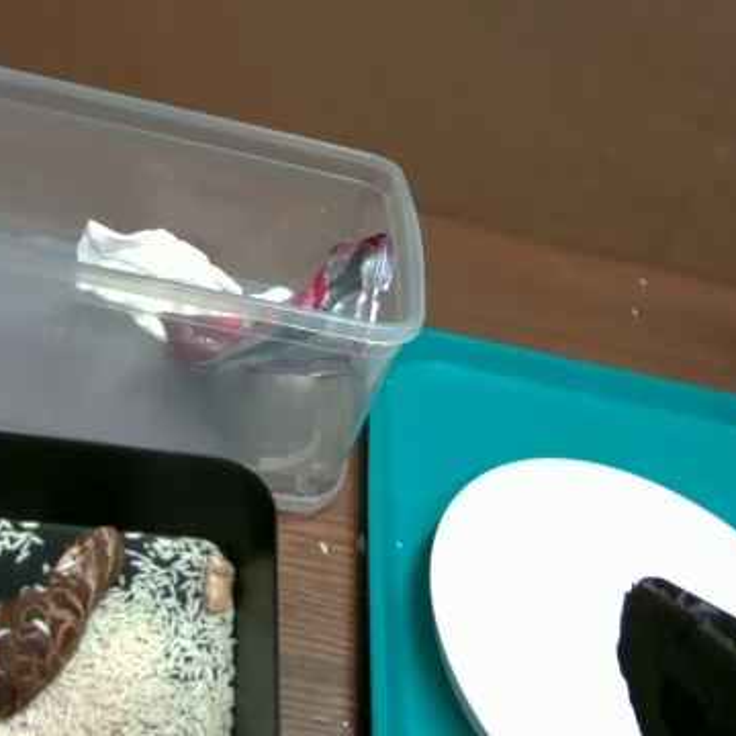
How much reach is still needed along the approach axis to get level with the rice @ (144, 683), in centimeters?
8.4 cm in the pointing direction.
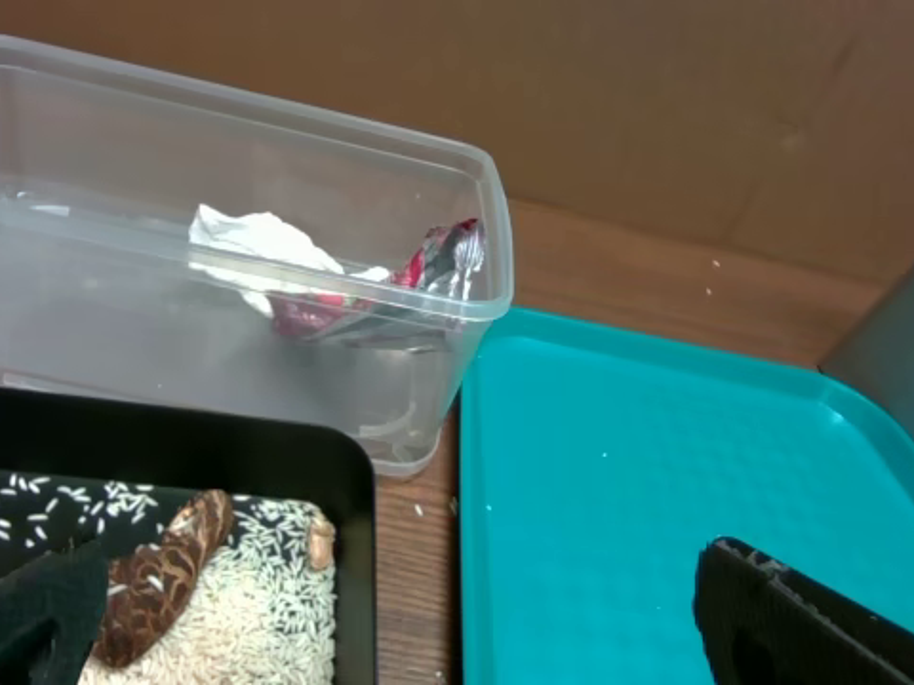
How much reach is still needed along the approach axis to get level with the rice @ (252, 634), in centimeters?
8.5 cm in the pointing direction.
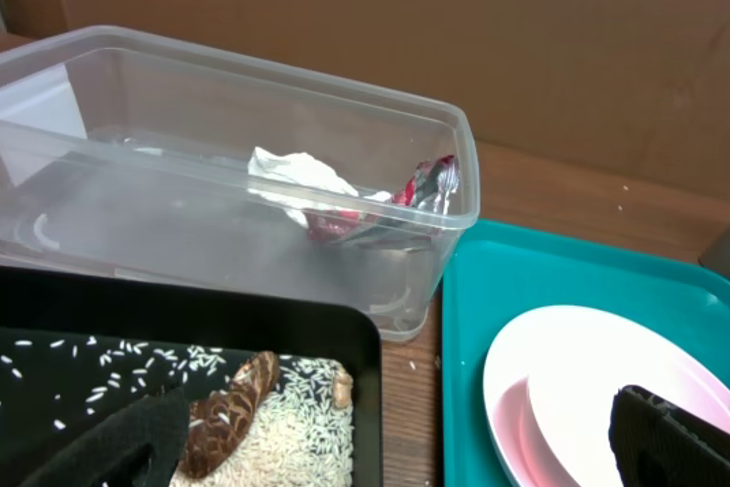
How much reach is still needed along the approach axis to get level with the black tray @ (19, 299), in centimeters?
13.0 cm in the pointing direction.
